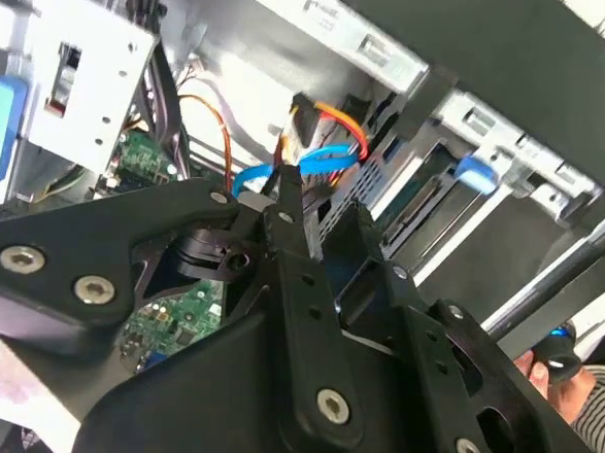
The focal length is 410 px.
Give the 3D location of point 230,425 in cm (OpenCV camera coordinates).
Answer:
(-1.1, 3.0, 6.0)

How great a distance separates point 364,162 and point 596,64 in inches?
4.80

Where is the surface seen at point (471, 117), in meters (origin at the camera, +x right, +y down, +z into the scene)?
(0.061, -0.039, 0.150)

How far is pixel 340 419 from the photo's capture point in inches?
2.42

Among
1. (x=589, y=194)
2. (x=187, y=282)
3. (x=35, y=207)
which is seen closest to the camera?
(x=187, y=282)

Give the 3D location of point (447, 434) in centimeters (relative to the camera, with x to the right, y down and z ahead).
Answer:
(2.4, 3.5, 6.8)

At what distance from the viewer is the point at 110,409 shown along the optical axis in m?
0.054

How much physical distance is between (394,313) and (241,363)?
46mm

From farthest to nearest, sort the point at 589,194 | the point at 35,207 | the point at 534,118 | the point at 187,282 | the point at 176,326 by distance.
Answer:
1. the point at 176,326
2. the point at 35,207
3. the point at 589,194
4. the point at 534,118
5. the point at 187,282

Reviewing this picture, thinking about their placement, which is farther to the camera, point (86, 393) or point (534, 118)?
point (534, 118)

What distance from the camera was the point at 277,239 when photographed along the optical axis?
0.346 ft

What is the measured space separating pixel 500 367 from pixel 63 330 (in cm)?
9.7

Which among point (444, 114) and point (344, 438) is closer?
point (344, 438)

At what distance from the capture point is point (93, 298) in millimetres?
64

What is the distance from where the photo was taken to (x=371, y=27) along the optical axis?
13.2 cm

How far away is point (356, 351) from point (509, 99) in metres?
0.108

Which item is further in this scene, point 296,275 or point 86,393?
point 296,275

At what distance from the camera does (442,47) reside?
0.133m

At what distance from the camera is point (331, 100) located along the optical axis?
12.24 inches

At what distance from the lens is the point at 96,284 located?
0.218ft

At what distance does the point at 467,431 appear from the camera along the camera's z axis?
71mm

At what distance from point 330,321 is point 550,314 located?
0.530 feet

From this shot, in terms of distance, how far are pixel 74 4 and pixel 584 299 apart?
0.240m
